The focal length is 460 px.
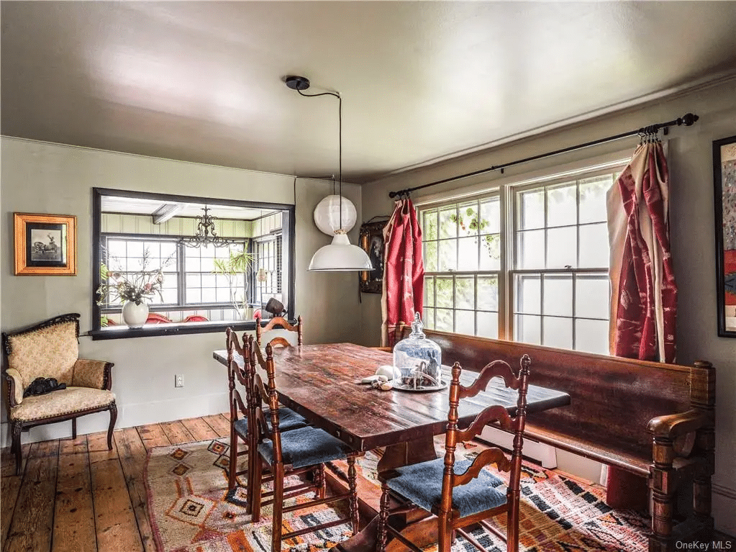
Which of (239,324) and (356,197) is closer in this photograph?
(239,324)

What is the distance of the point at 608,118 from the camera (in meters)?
3.04

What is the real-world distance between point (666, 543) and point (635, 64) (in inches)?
90.9

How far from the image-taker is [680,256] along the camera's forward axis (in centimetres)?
266

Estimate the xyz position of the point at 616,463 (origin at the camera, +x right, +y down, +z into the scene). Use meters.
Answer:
(1.29, 0.97, 2.38)

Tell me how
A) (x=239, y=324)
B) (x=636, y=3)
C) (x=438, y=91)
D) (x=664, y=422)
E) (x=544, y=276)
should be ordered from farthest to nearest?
(x=239, y=324), (x=544, y=276), (x=438, y=91), (x=664, y=422), (x=636, y=3)

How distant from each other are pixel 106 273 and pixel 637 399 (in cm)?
531

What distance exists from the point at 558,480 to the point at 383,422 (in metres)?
1.82

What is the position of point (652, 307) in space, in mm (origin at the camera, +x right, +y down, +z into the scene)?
(1638, 182, 2635)

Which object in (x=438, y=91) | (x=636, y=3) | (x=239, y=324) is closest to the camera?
(x=636, y=3)

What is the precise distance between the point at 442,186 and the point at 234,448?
288cm

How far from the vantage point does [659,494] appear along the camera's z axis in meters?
2.12

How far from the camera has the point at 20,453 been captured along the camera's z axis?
10.3 feet

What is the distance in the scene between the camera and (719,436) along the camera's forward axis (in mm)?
2477

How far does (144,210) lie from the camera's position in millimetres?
8039

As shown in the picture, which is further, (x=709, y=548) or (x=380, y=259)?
(x=380, y=259)

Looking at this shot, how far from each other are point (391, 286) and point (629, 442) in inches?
99.0

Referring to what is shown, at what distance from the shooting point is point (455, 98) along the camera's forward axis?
2805mm

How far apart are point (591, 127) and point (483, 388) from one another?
7.46ft

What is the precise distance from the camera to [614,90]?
2.65 metres

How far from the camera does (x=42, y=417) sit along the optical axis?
3201mm

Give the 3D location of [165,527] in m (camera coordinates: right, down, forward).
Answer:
(-1.08, 1.34, 2.44)
